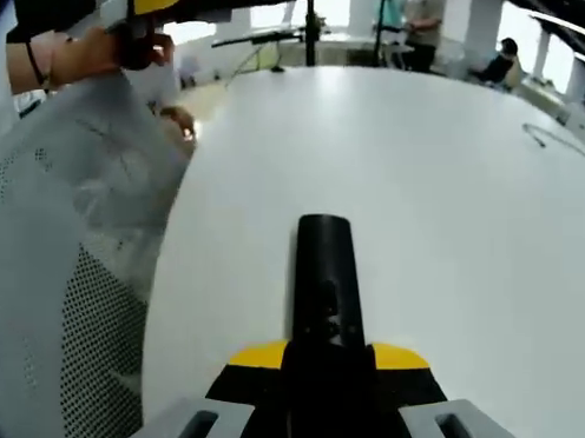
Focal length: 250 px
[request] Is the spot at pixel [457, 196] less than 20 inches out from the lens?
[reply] yes
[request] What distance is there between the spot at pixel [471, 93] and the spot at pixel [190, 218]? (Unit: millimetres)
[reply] Around 759 millimetres.
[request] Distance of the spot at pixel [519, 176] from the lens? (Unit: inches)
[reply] It's roughly 8.8 inches from the lens.
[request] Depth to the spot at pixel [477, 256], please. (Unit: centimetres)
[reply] About 15.3 centimetres from the camera.
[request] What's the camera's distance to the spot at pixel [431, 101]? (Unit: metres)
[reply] About 0.406 metres from the camera.
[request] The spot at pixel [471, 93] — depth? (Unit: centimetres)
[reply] Roughly 51.1 centimetres from the viewpoint.
